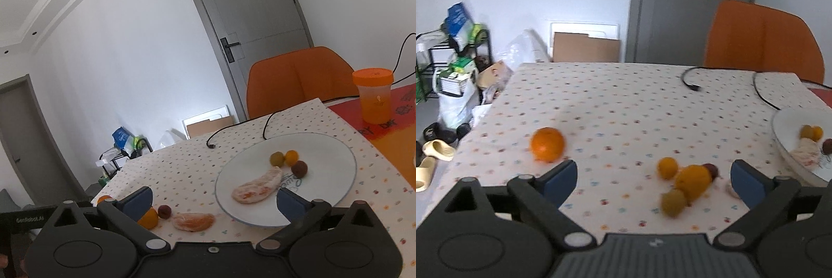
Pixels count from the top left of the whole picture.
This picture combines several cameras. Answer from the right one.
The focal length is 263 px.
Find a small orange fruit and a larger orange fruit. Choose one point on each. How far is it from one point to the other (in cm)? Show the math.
Small orange fruit: pixel (667, 167), depth ≈ 28.9 cm
Larger orange fruit: pixel (693, 182), depth ≈ 25.7 cm
Offset across the image ≈ 2.7 cm
Depth offset = 28.9 - 25.7 = 3.2 cm
Straight-line distance = √(offset across the image² + depth offset²) = √(2.7² + 3.2²) = 4.2 cm
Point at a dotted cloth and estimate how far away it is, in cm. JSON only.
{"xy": [623, 105], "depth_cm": 42.3}
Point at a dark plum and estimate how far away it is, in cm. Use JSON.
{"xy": [711, 169], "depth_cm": 29.1}
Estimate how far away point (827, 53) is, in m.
1.084
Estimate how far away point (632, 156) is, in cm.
32.3
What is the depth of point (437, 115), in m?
1.340
